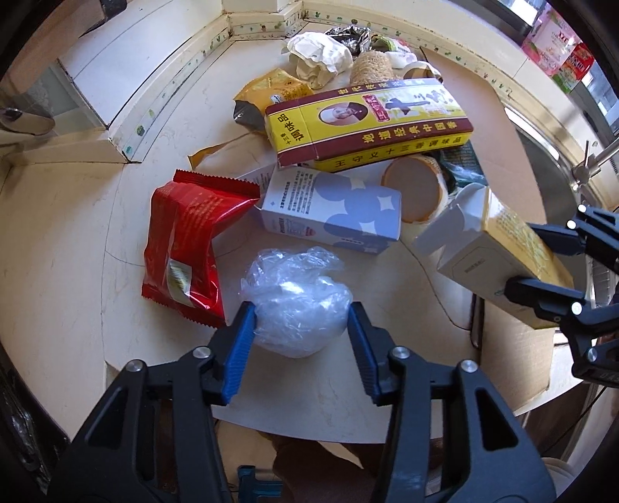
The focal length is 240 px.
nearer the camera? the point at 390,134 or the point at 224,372 the point at 224,372
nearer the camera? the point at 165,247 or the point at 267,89 the point at 165,247
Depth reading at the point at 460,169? 14.7 centimeters
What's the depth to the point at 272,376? 15.7 centimeters
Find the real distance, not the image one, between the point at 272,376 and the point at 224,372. 9.5 centimeters
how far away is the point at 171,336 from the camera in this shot 15.7 centimeters
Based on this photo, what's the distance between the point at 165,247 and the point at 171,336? 7.3 centimeters
